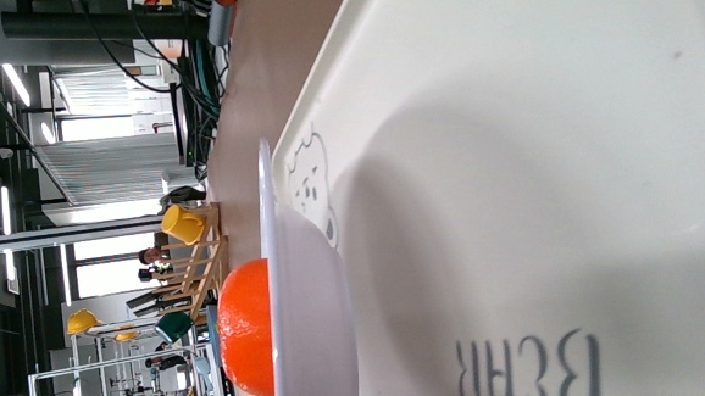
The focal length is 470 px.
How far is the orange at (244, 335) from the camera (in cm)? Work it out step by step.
Real span ≈ 6.2 cm
Opposite edges: (241, 265), (248, 391)
Apparent span = √((248 − 241)² + (391 − 265)²) = 126 px
Distance = focal length × real span ÷ apparent span = 470 × 6.2 ÷ 126 = 23.1 cm
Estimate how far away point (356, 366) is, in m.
0.18
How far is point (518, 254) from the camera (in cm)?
16.5
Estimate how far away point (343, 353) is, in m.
0.17
